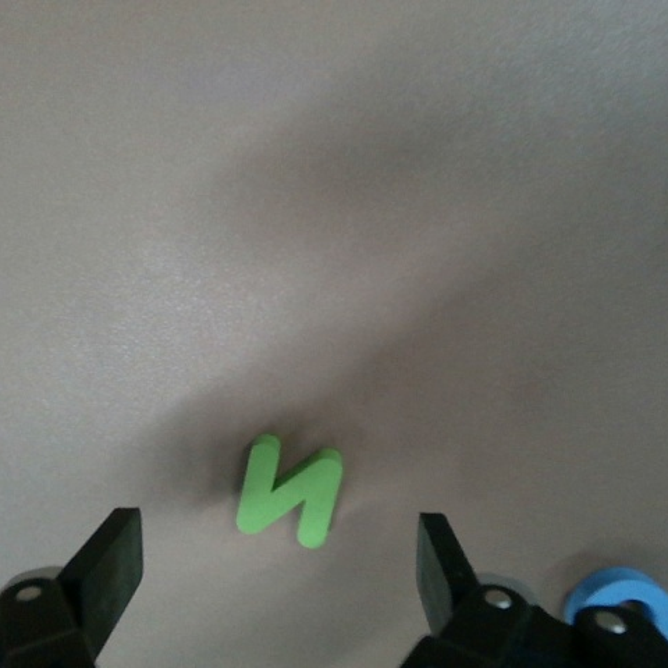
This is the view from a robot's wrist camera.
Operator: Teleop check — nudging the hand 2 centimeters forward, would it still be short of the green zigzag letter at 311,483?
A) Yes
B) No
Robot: B) No
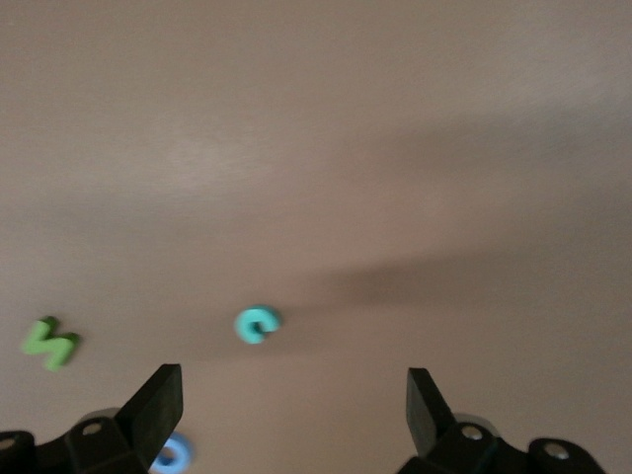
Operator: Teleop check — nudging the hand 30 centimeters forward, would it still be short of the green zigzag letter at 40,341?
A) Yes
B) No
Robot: B) No
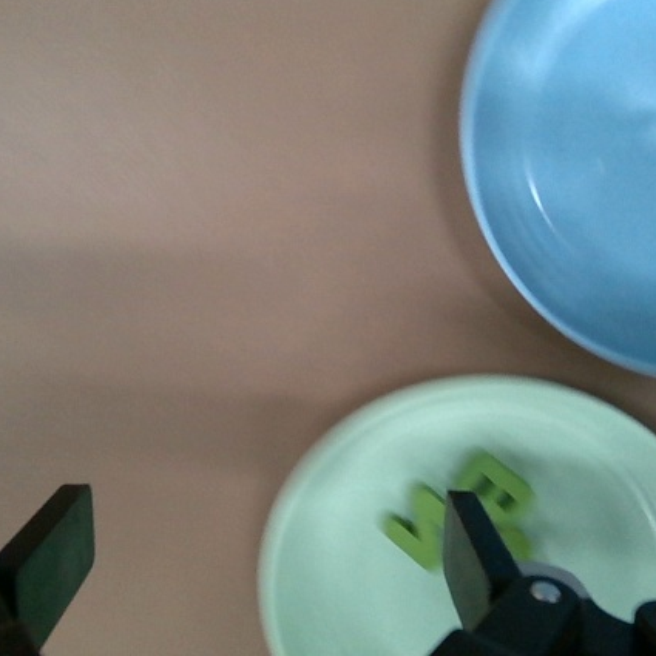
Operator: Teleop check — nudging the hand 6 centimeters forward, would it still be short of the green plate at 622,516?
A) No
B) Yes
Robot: B) Yes
